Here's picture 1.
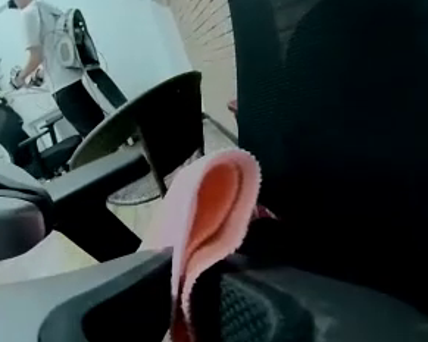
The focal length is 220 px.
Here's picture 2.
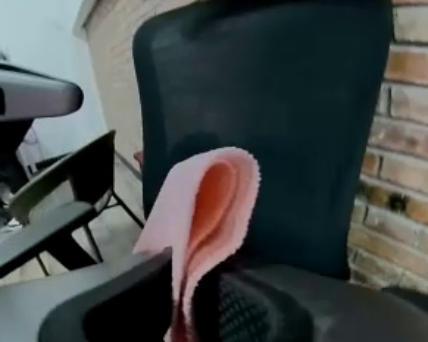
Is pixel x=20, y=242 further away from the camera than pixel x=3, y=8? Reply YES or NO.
NO

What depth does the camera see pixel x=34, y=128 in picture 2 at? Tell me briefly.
6.1 feet, roughly.

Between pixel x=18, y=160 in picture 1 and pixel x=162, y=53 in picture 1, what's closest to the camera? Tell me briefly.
Pixel x=18, y=160 in picture 1, by the look of it.

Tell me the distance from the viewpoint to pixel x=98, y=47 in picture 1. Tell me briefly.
Approximately 6.0 feet.

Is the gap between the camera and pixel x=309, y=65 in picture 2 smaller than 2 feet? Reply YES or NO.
YES

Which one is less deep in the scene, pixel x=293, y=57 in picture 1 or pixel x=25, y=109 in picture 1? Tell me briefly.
pixel x=293, y=57 in picture 1

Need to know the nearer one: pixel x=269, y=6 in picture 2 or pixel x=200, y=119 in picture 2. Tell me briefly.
Pixel x=269, y=6 in picture 2, by the look of it.

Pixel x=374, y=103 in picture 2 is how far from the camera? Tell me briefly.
Maybe 1.0 feet.

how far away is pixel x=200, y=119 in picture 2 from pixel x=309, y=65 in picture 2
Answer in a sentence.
The distance is about 0.8 feet.

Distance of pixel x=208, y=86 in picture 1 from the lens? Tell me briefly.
Close to 5.8 feet.

